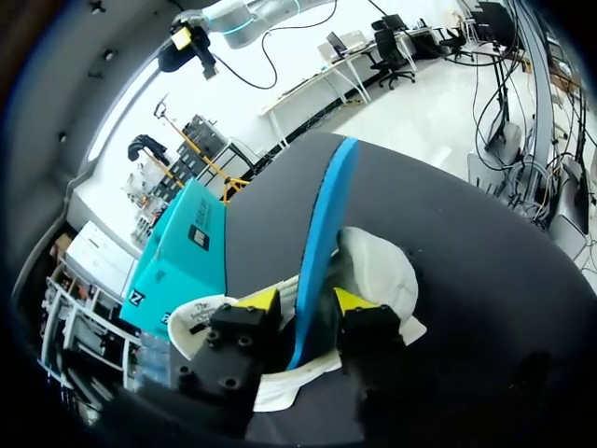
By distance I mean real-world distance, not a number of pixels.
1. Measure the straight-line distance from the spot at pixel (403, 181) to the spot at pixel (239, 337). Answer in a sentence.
In the real scene, the spot at pixel (403, 181) and the spot at pixel (239, 337) are separated by 27.8 cm, point to point.
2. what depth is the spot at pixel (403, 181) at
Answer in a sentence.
The spot at pixel (403, 181) has a depth from the camera of 25.8 cm.
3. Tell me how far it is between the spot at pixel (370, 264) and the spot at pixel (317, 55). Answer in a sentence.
A straight line from the spot at pixel (370, 264) to the spot at pixel (317, 55) would be 349.6 cm long.
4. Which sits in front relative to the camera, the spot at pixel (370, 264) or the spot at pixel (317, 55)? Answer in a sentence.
Comparing the spot at pixel (370, 264) with the spot at pixel (317, 55), the nearer to the camera is the spot at pixel (370, 264).
